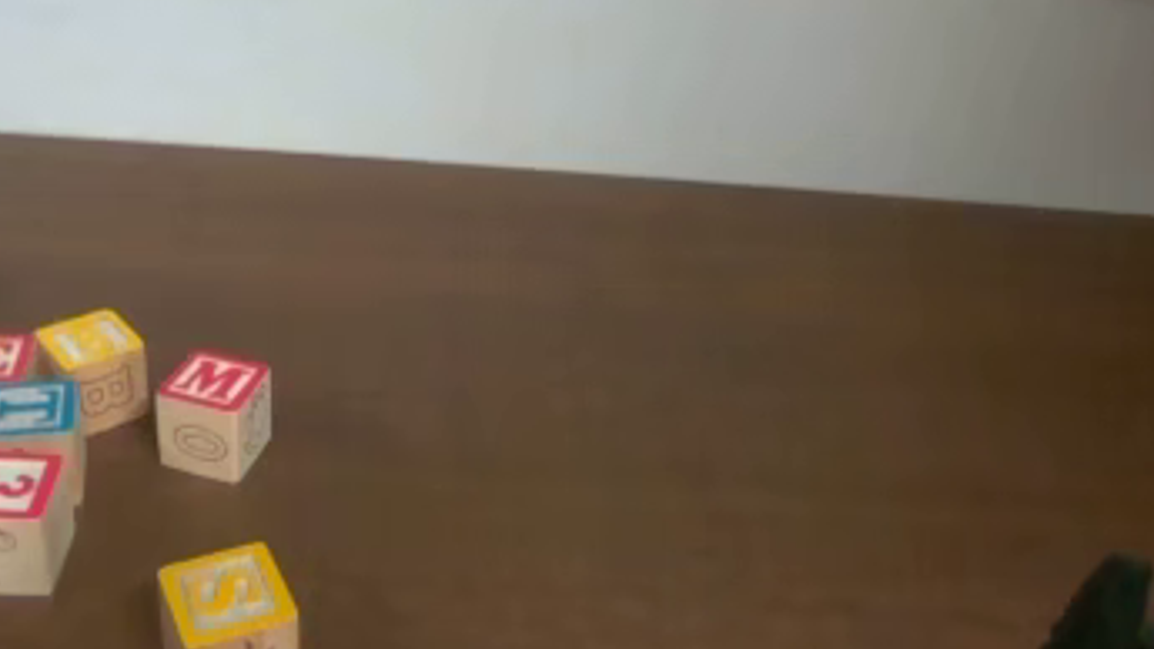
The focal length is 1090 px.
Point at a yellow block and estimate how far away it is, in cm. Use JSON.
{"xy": [222, 590], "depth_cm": 29.0}
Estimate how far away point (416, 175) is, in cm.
61.5
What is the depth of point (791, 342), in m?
0.482
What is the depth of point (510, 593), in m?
0.338
